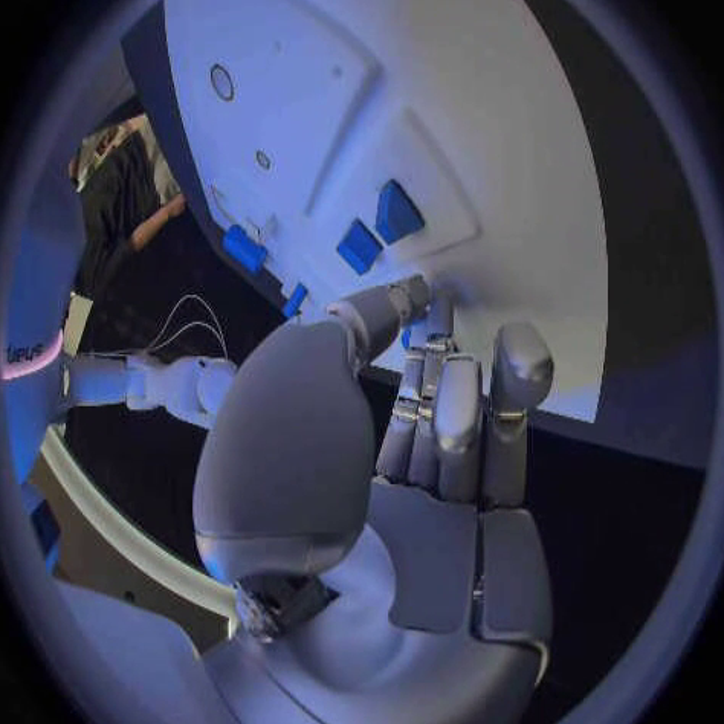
Question: Which object lies further away from the lens, pixel 333,176 or pixel 411,167?
Answer: pixel 333,176

Question: Along the viewing direction, how far away is pixel 330,295? Answer in millimeters. Digits only.
Answer: 243

Question: I want to know how far pixel 292,179 is from the camera. Answer in millimeters. Digits only.
Answer: 113

Question: Can you tell how far pixel 526,234 is from the camera? Answer in millimeters. Digits only.
Answer: 67

